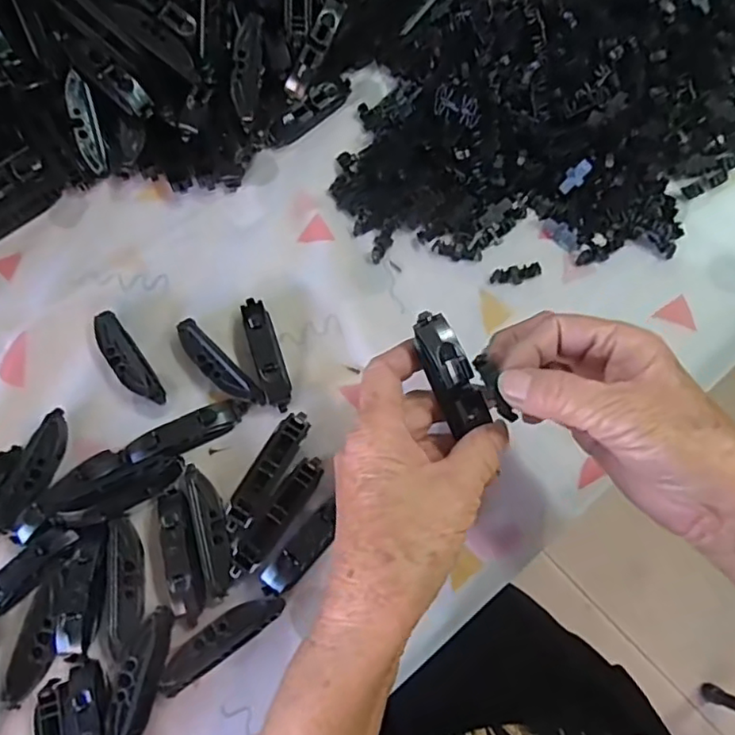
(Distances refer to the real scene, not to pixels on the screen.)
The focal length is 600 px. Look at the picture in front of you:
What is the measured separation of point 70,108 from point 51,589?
338 millimetres

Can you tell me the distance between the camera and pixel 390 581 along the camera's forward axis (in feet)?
0.797

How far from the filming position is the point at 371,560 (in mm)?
249

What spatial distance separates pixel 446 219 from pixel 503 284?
64mm

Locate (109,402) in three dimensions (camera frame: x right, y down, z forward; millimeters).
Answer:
(-178, 24, 410)

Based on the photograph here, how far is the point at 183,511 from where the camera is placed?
366 mm

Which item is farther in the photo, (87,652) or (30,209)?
(30,209)

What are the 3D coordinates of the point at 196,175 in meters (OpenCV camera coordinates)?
(-0.130, -0.146, 0.458)

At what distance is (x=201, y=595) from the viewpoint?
0.355m

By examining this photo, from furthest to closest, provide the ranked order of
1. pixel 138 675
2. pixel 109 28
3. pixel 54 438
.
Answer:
pixel 109 28 > pixel 54 438 > pixel 138 675

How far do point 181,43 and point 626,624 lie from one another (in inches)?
36.22

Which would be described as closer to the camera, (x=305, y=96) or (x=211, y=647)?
(x=211, y=647)

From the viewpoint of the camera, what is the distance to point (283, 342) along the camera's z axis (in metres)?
0.423

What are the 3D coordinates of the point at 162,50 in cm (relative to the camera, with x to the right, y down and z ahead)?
(-15.0, -23.1, 44.0)

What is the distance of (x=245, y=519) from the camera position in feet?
1.203

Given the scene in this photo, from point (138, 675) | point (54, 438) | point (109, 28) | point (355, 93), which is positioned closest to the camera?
point (138, 675)

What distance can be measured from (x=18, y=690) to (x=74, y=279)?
10.57 inches

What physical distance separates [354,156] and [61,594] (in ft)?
1.178

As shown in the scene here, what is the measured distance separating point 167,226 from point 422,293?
200mm

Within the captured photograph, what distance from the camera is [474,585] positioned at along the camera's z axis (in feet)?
1.180

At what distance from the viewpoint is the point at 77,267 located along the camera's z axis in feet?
1.444

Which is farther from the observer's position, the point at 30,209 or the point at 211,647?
the point at 30,209

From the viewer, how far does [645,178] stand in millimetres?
433
